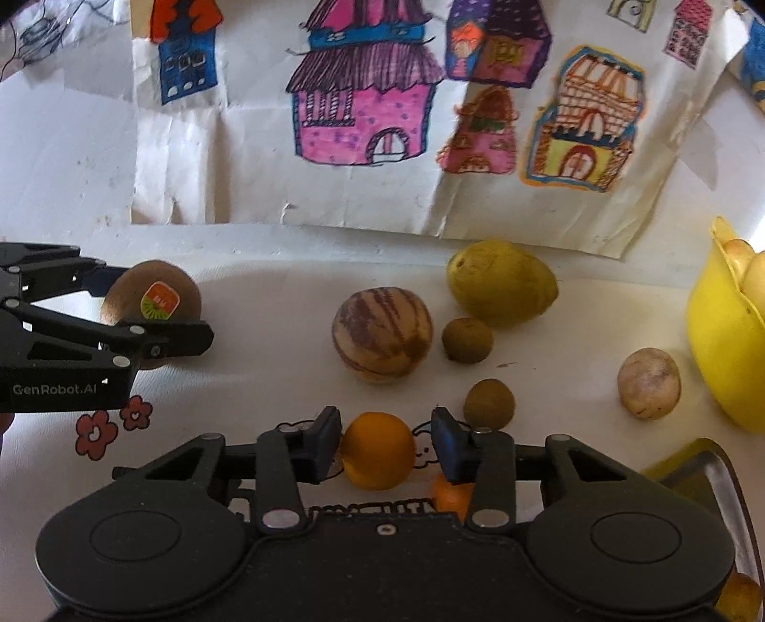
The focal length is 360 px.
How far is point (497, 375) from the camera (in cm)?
20.6
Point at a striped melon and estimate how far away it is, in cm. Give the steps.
Position in the image: (382, 335)
Edges: (334, 345), (432, 322)
Size in pixels = √((432 − 334)² + (345 − 322)²) = 101 px
Real size ≈ 4.8 cm
Depth = focal length × real size / size in pixels = 360 × 4.8 / 101 = 17.1 cm
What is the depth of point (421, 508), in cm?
15.3
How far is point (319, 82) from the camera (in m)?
0.150
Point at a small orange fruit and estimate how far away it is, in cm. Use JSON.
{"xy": [377, 449], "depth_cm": 13.8}
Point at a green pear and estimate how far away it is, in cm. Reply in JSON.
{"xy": [499, 284], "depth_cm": 19.4}
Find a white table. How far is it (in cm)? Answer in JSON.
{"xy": [267, 306], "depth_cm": 21.4}
